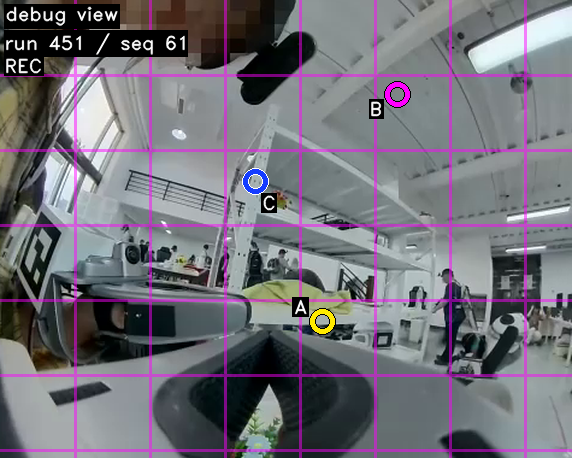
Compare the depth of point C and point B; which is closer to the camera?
Point C
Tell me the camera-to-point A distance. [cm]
78 centimetres
